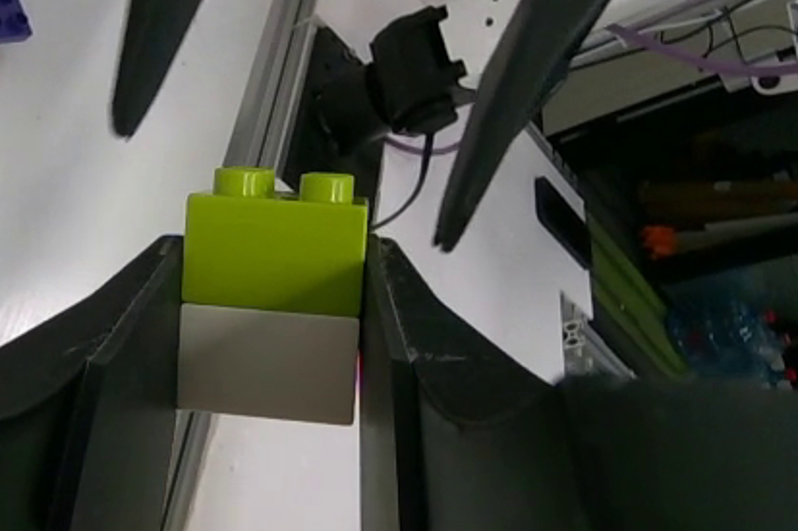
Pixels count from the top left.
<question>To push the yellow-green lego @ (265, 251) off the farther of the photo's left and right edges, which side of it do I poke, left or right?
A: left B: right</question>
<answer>A</answer>
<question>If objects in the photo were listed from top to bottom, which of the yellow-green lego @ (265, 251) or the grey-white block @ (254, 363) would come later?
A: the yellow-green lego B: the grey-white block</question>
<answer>B</answer>
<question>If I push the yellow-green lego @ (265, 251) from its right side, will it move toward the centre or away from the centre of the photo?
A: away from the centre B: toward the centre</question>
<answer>A</answer>
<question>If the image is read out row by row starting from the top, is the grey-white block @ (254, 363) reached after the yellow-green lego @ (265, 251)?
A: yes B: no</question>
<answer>A</answer>
